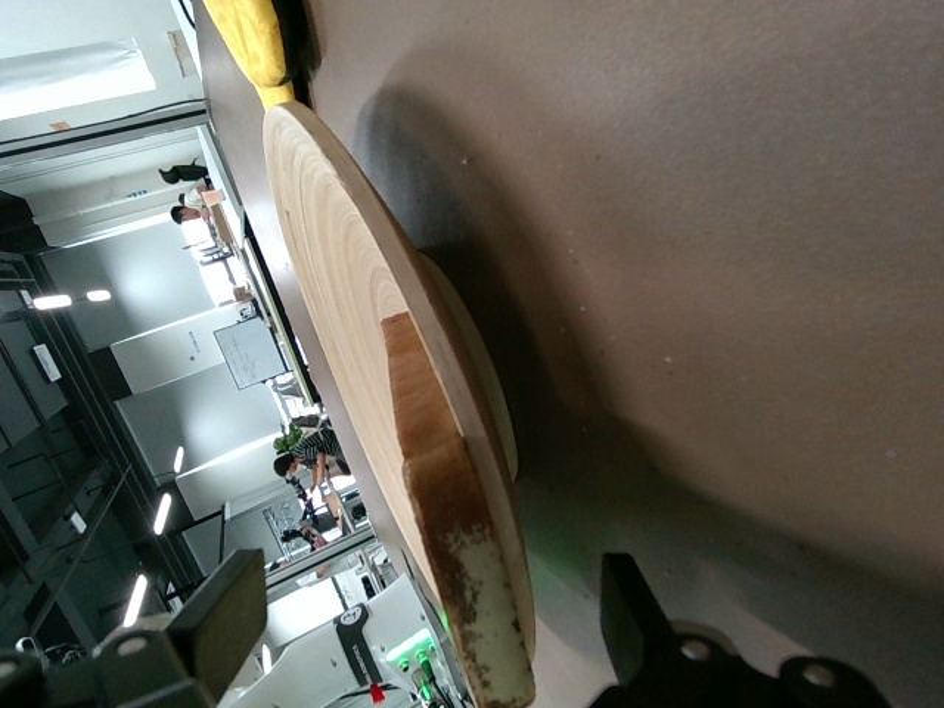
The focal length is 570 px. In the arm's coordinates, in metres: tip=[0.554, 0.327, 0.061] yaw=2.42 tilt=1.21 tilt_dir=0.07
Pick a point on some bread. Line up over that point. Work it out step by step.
Bread: pixel (452, 561)
Spot straight below the gripper: (612, 471)
Gap right in the picture ≈ 0.008 m (as if seen from straight overhead; perspective puts the point's pixel left of the landing spot)
Gap up in the picture ≈ 0.018 m (as if seen from straight overhead; perspective puts the point's pixel below the landing spot)
Picture right, in the arm's axes = (cos(yaw), sin(yaw)) = (cos(2.42), sin(2.42)) = (-0.751, 0.661)
Picture up, in the arm's axes = (-sin(yaw), cos(yaw)) = (-0.661, -0.751)
Move = gap right × picture right + gap up × picture up = 0.008 × (-0.751, 0.661) + 0.018 × (-0.661, -0.751) = (-0.018, -0.008) m
New position = tip + move = (0.554, 0.327) + (-0.018, -0.008) = (0.536, 0.319) m
Distance to move = √((-0.018)² + (-0.008)²) = 0.01970 m
Lined up already (within 0.02 m)? 0.01970 < 0.02, so yes
